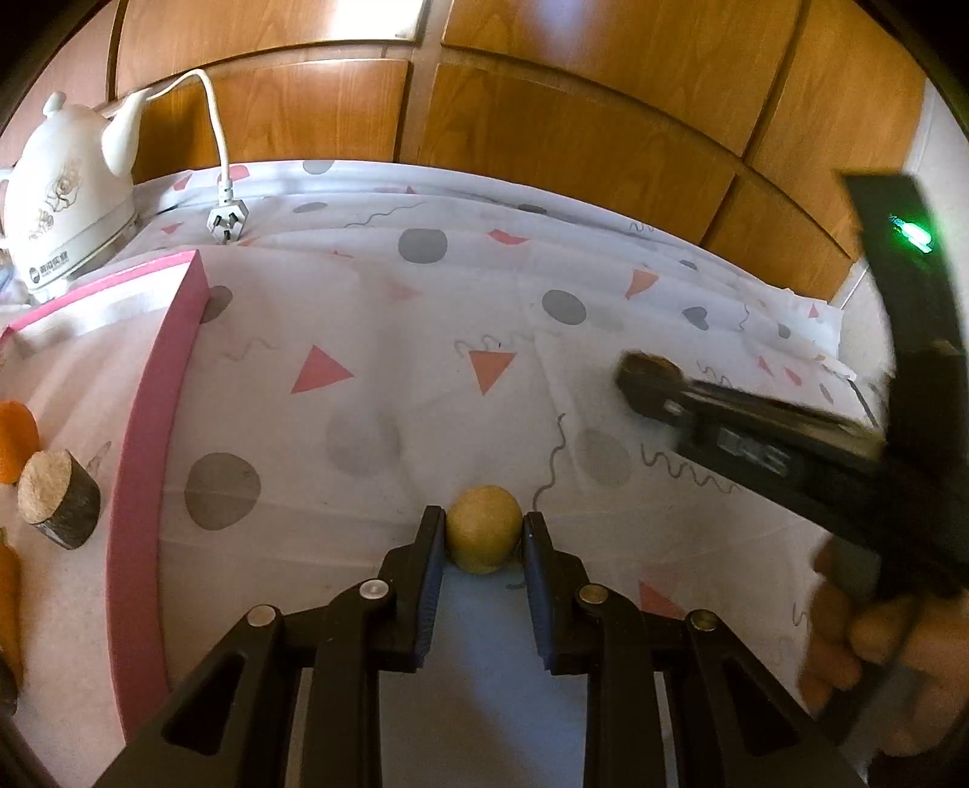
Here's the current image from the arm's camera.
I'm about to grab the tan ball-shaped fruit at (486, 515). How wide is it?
2.2 centimetres
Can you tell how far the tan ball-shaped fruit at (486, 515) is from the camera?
10.7 centimetres
